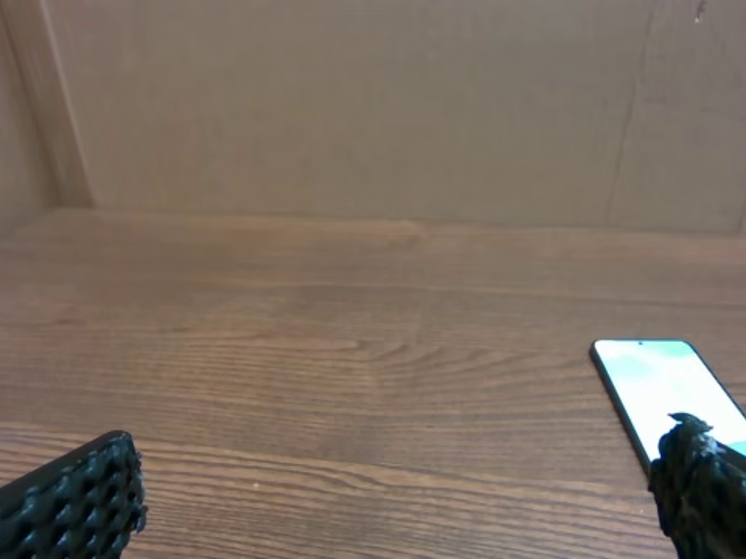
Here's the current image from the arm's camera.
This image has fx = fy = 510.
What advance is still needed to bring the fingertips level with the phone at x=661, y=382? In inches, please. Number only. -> 8.3
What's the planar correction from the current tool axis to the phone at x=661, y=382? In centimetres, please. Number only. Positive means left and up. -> -19.2, -14.5
